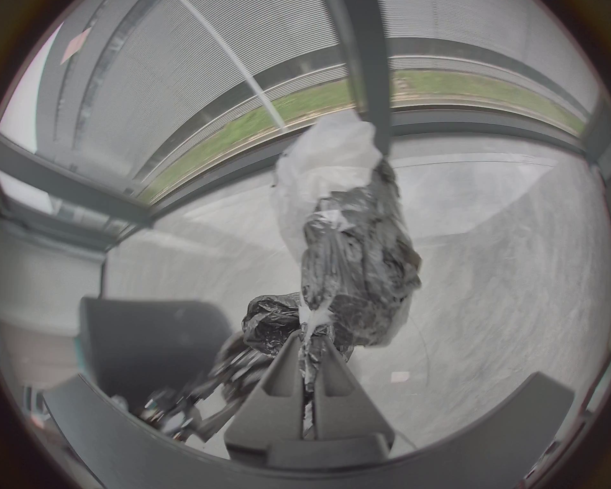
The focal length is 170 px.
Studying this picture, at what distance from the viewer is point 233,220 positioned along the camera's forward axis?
2.073ft

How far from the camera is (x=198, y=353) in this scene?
1.102 ft

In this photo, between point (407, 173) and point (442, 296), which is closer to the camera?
point (442, 296)

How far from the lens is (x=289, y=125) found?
1.683ft

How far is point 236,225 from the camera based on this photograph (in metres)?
0.620

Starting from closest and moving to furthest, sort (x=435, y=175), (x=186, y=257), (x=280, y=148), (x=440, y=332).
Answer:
(x=440, y=332) → (x=435, y=175) → (x=280, y=148) → (x=186, y=257)

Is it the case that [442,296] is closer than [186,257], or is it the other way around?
[442,296]

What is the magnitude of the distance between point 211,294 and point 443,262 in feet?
2.600

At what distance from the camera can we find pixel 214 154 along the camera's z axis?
23.99 inches

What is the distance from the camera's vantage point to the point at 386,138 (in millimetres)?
379

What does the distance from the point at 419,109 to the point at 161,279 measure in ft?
4.890

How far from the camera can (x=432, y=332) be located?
31.4 cm

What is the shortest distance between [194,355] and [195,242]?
0.547 m

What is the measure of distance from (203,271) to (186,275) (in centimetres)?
15.1

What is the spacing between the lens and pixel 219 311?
48.5cm

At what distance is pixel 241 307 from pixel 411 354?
537 mm

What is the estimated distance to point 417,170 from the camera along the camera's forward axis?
0.398 meters

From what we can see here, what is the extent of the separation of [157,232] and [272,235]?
1.053 m

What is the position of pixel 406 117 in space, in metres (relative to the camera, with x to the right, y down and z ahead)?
(0.320, -0.402, 0.393)

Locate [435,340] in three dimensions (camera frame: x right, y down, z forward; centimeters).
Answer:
(32.0, 23.5, 30.6)

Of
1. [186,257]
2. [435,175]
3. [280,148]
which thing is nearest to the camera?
[435,175]

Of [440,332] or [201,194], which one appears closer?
[440,332]

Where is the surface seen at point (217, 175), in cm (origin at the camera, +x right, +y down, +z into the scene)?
(-40.8, -31.8, 67.8)
